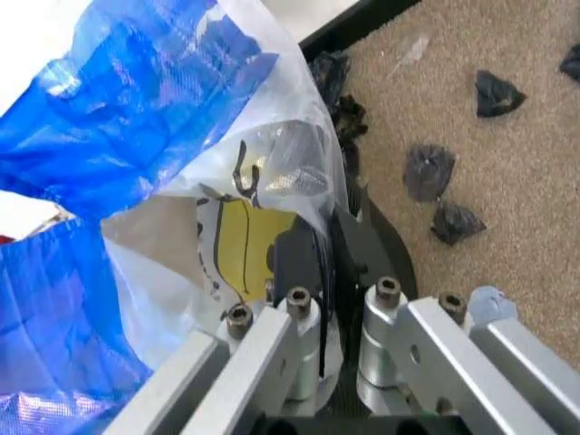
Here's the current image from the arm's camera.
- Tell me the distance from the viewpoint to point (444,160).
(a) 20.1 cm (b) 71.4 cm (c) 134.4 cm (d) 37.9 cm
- (d) 37.9 cm
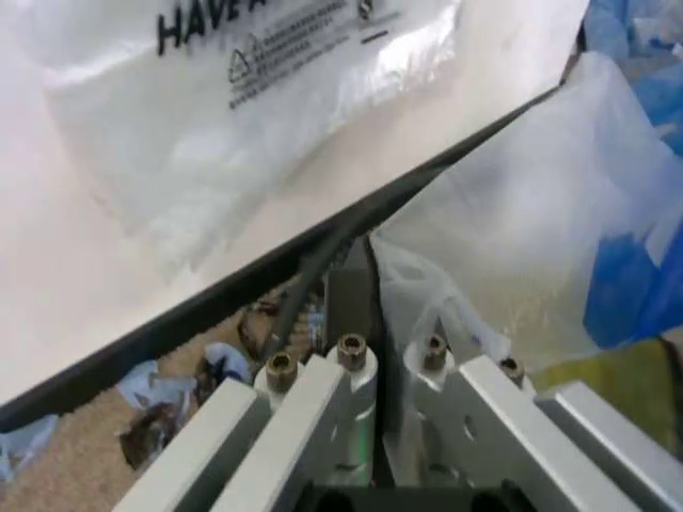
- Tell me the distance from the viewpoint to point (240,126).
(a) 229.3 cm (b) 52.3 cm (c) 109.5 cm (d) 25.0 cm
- (d) 25.0 cm
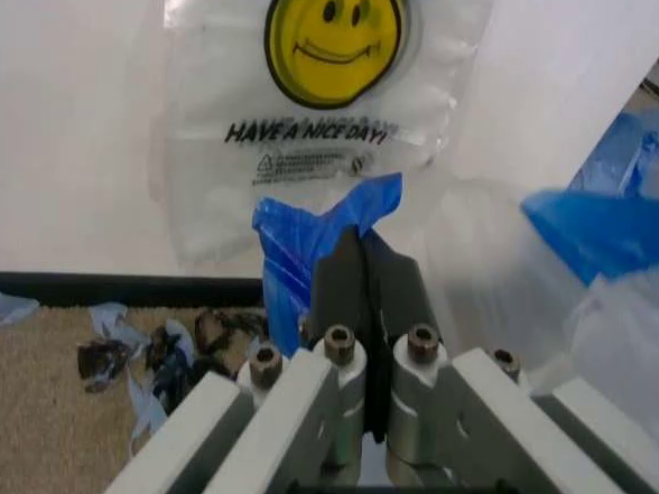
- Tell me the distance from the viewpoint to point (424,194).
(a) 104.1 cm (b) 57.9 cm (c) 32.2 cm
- (b) 57.9 cm
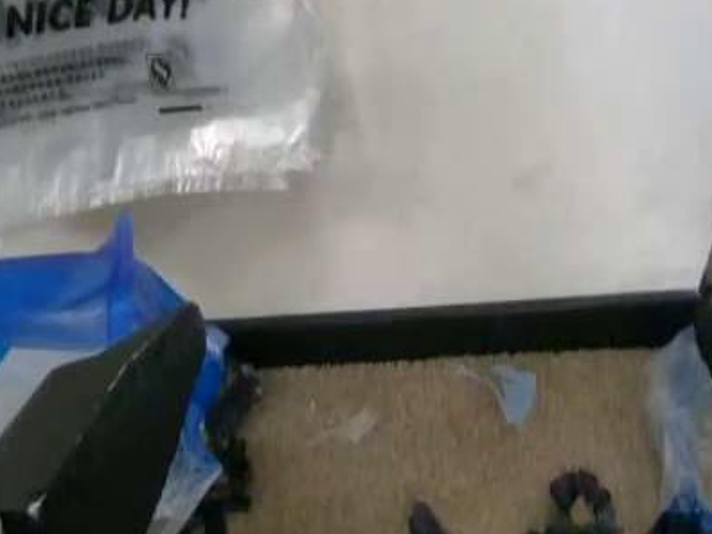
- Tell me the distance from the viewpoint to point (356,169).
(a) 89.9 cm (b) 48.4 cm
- (b) 48.4 cm
